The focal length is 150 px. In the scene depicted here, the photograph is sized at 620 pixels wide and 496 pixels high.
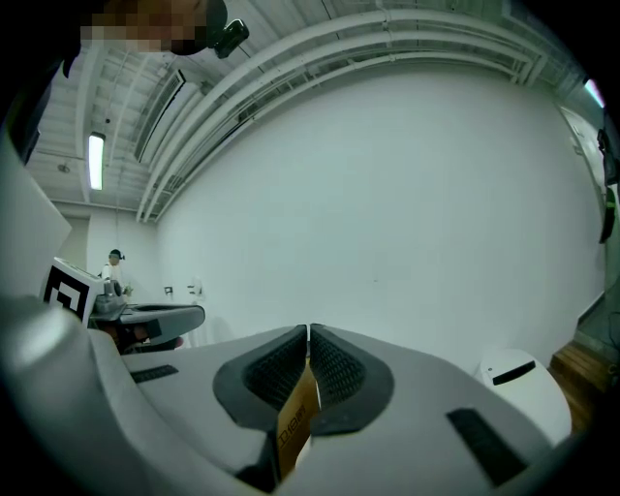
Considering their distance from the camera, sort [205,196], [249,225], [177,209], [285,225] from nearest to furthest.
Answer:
[285,225] < [249,225] < [205,196] < [177,209]

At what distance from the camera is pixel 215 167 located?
138.9cm

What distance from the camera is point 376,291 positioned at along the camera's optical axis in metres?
0.70

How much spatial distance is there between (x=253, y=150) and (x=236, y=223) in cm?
68.5

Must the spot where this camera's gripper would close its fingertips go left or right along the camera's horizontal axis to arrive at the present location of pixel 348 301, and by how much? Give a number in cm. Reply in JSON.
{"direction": "right", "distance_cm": 21.3}

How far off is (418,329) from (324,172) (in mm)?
1035

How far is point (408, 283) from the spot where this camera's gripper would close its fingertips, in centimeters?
73.4

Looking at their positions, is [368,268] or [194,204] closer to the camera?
[368,268]

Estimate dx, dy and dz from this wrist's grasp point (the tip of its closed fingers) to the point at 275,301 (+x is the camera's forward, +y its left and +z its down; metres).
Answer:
(0.843, 0.229, 0.306)

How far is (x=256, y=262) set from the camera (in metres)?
1.03

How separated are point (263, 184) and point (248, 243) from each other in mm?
471

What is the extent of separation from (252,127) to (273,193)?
0.92 m

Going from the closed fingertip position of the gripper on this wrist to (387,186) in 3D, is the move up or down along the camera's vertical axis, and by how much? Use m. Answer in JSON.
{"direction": "up", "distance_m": 0.389}

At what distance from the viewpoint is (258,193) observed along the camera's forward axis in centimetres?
106.0

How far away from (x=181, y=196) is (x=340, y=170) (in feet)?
8.02

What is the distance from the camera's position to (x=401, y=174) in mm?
664

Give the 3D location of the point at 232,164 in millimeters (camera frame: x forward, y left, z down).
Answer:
(1250, 788, -856)

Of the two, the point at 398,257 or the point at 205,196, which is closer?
the point at 398,257

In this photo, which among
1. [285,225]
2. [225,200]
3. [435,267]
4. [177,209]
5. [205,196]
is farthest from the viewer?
[177,209]

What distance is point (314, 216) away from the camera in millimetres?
860

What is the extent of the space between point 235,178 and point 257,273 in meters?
0.90

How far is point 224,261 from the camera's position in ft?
3.92

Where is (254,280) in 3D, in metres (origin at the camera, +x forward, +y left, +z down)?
(1.034, 0.416, 0.233)

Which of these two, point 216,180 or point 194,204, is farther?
point 194,204

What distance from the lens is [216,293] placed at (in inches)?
48.83

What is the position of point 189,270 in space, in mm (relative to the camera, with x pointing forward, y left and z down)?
(1519, 1515, 272)

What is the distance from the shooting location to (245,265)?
1077 millimetres
